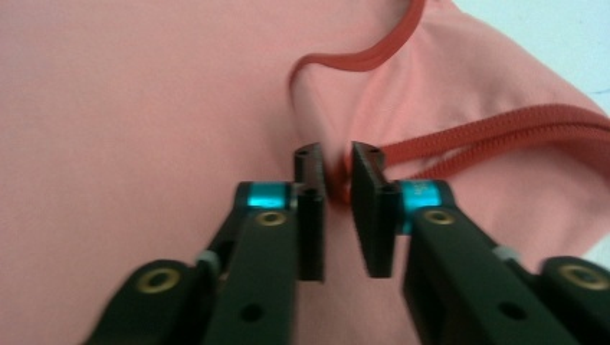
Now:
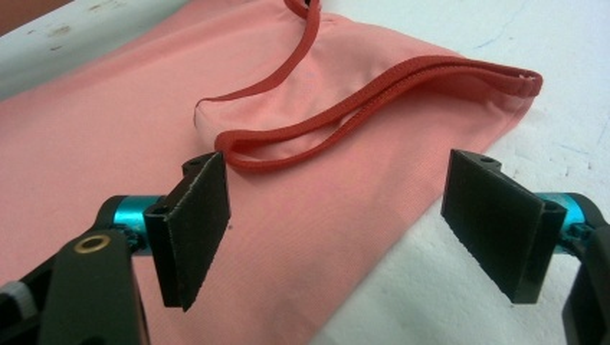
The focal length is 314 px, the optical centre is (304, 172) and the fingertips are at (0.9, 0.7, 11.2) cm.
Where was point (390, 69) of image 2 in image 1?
[525, 109]
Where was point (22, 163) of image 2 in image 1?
[22, 73]
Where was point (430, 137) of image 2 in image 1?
[545, 203]
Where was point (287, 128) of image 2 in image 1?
[388, 146]
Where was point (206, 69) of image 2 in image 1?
[272, 13]
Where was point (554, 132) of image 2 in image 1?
out of view
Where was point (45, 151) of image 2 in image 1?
[54, 66]
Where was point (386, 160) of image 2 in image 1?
[493, 217]
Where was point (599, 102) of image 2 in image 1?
out of view
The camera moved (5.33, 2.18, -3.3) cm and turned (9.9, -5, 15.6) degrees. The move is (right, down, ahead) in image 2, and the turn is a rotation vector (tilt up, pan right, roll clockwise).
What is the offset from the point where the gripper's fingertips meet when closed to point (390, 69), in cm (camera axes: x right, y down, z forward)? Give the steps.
Match in image 1: (525, 109)
Lens distortion: small
Corrected for the turn = (525, 109) rotated by (-9.9, 5, -15.6) degrees = (540, 99)
Parallax in x = 540 - 390 = 150 px
Pixels from centre = 540 - 304 = 236 px
Depth = (focal length * move right - pixels from centre * move ahead) / parallax = (314 * 5.33 - 236 * (-3.3)) / 150 = (1673.62 - (-778.8)) / 150 = 2452.42 / 150 = 16.3 cm
Right of the camera = (x - centre x) * depth / focal length = (390 - 304) * 16.3 / 314 = 4.5 cm
Down from the camera = (y - centre y) * depth / focal length = (69 - 172) * 16.3 / 314 = -5.3 cm
Offset = (right, down, depth) - fingertips = (4.5, -5.3, 16.3) - (0.9, 0.7, 11.2) = (3.6, -6.0, 5.1) cm
Between the fingers? no
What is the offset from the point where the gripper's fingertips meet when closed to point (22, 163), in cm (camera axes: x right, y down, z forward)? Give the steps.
Match in image 1: (22, 73)
Lens distortion: small
Corrected for the turn = (22, 73) rotated by (-9.9, 5, -15.6) degrees = (65, 202)
Parallax in x = 65 - 22 = 43 px
Pixels from centre = 65 - 304 = -239 px
Depth = (focal length * move right - pixels from centre * move ahead) / parallax = (314 * 5.33 - (-239) * (-3.3)) / 43 = (1673.62 - 788.7) / 43 = 884.92 / 43 = 20.6 cm
Right of the camera ~ -18.7 cm
Down from the camera ~ -0.6 cm
Offset = (right, down, depth) - fingertips = (-18.7, -0.6, 20.6) - (0.9, 0.7, 11.2) = (-19.6, -1.3, 9.4) cm
Between the fingers? no
